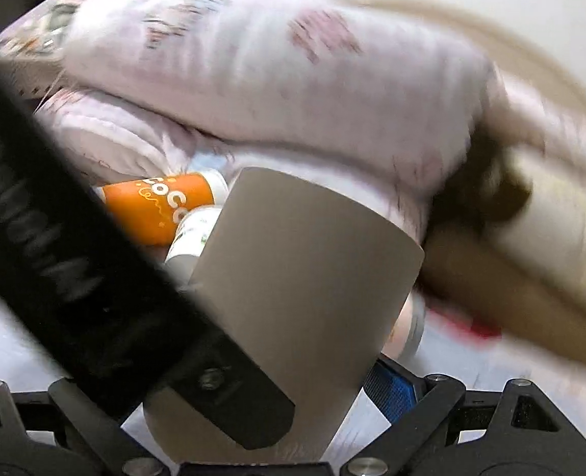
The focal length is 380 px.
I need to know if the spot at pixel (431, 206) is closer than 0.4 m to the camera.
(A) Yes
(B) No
(B) No
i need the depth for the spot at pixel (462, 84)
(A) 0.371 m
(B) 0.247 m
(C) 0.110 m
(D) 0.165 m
(A) 0.371 m
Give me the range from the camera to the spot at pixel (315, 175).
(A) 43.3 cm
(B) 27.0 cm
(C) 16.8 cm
(A) 43.3 cm
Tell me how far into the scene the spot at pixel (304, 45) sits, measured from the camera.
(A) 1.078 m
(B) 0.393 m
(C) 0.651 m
(B) 0.393 m
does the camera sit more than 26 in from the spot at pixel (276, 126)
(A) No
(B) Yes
(A) No
